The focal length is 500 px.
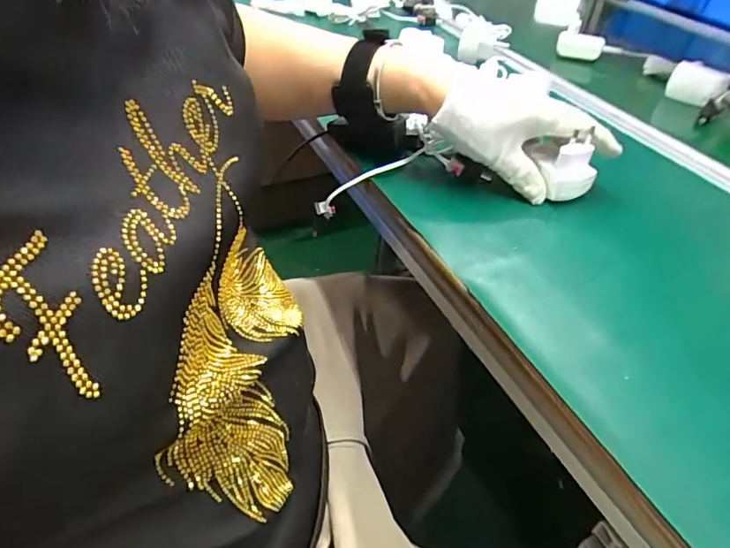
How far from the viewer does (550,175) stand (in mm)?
404

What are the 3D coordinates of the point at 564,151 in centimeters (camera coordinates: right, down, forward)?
(16.3, -10.0, 40.7)

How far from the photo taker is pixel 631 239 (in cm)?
57.9

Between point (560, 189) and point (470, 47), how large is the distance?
330mm

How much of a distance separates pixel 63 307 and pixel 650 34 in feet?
3.25

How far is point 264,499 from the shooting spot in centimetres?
27.1

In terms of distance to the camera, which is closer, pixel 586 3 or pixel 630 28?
pixel 630 28

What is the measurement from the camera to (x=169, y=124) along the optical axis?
20.6cm

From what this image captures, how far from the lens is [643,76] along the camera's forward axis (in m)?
0.70

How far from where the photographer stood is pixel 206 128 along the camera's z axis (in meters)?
0.22

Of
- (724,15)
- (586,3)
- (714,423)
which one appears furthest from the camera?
(586,3)

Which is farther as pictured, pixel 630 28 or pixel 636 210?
pixel 630 28

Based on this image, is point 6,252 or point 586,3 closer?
point 6,252

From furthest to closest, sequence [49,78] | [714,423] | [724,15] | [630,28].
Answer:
[630,28] → [724,15] → [714,423] → [49,78]

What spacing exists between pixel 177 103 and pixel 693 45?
812 millimetres

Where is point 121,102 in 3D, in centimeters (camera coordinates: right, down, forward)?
(-9.3, -6.5, 18.9)

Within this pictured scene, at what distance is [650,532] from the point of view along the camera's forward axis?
0.25 metres

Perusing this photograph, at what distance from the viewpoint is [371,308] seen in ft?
1.94

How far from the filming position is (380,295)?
614 mm

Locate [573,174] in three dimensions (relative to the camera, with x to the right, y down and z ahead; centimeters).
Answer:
(17.0, -8.1, 40.7)

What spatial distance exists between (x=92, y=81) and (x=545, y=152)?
0.34m

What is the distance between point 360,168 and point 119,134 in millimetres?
294

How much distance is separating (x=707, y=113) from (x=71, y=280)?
0.68 m
